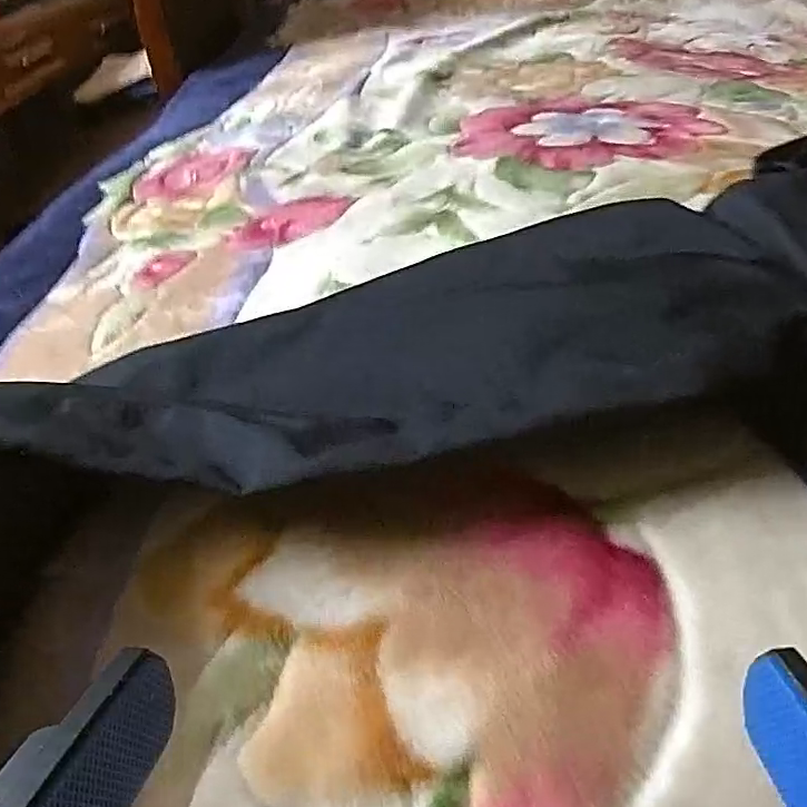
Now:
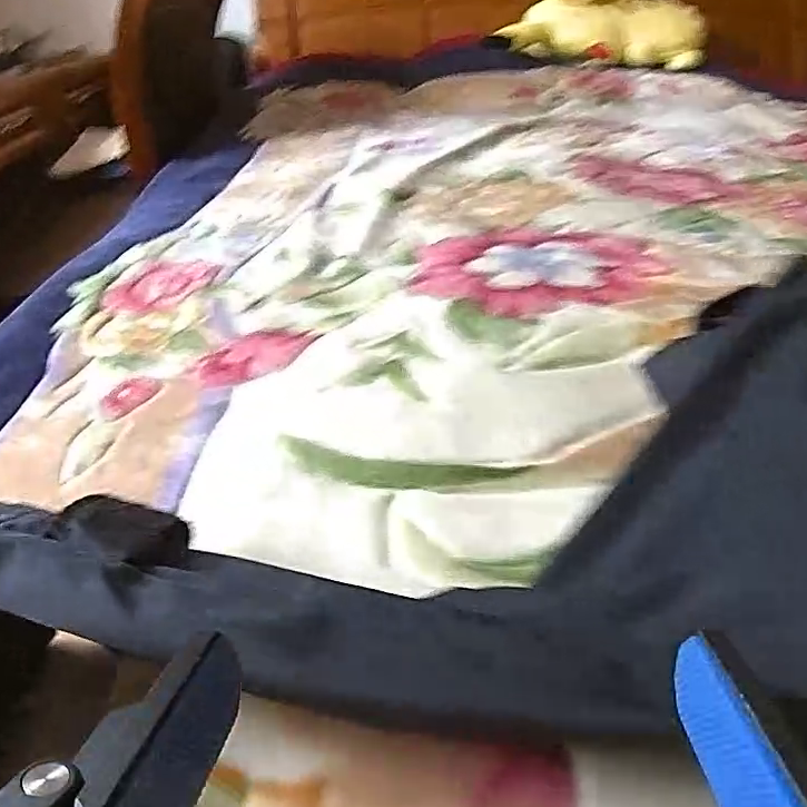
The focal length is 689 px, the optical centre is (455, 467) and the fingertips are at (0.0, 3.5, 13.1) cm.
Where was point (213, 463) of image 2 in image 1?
[253, 314]
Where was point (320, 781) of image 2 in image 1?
[375, 623]
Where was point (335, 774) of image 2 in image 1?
[394, 613]
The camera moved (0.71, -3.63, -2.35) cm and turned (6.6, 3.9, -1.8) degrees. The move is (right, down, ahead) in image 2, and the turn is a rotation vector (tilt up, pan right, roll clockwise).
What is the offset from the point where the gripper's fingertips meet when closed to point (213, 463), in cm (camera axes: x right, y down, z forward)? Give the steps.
In image 1: (253, 314)
Lens distortion: too large to triangulate
Depth by eye ≈ 32.7 cm
Right of the camera ≈ -12.0 cm
Down from the camera ≈ -0.2 cm
From the fingertips = (right, down, depth) − fingertips = (-12.0, -0.2, 32.7) − (0.0, 3.5, 13.1) = (-12.0, -3.7, 19.6) cm
If I closed now, would that point be between the fingertips? no
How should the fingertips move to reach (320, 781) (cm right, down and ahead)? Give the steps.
In image 1: (375, 623)
Lens distortion: too large to triangulate
Depth by eye ≈ 19.3 cm
Right of the camera ≈ -4.1 cm
Down from the camera ≈ 9.6 cm
From the fingertips = (right, down, depth) − fingertips = (-4.1, 9.6, 19.3) − (0.0, 3.5, 13.1) = (-4.1, 6.1, 6.2) cm
If I closed now, would that point be between the fingertips? no
